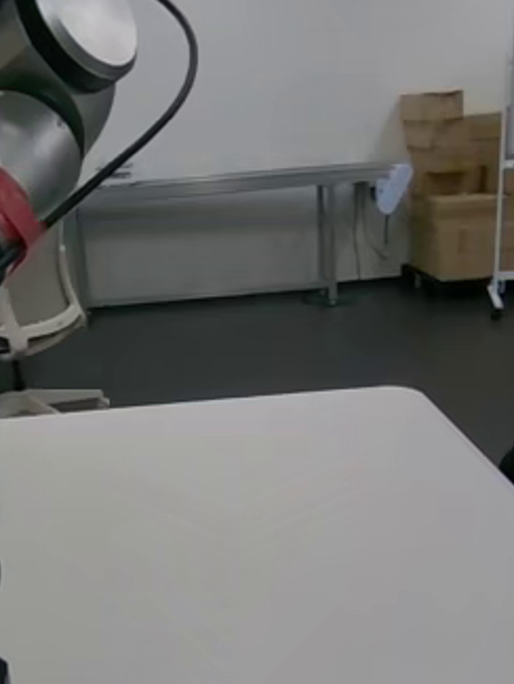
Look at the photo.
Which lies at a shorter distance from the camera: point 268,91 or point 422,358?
Point 422,358
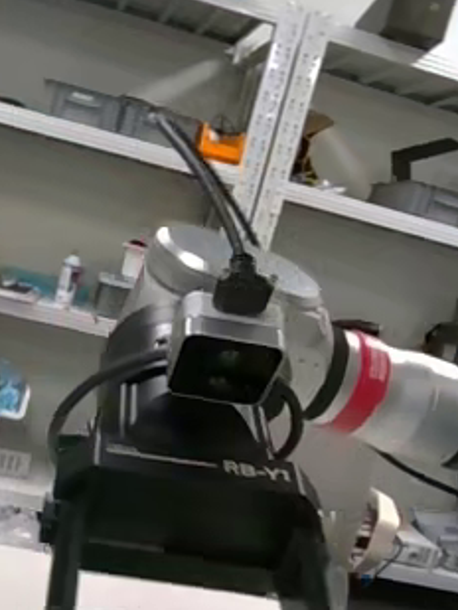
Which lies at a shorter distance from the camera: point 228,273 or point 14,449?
Point 228,273
